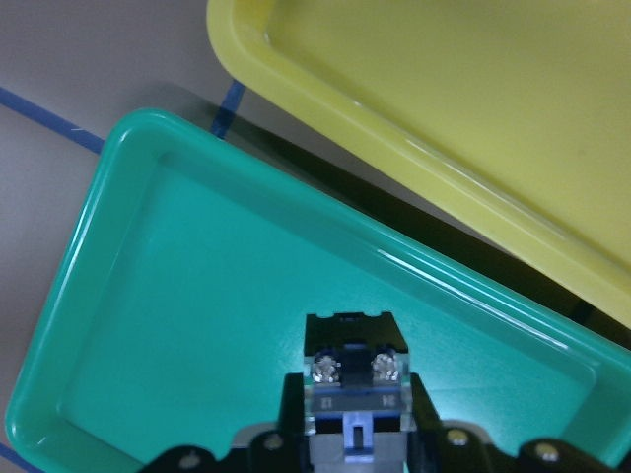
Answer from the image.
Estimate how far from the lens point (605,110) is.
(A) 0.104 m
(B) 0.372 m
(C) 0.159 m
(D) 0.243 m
(D)
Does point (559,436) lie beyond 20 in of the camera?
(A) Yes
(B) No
(B)
